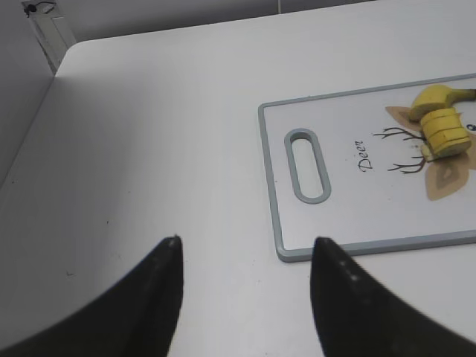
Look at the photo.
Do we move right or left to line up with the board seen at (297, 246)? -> right
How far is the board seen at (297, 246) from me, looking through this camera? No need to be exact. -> 354 mm
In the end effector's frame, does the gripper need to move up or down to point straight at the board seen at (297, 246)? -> down
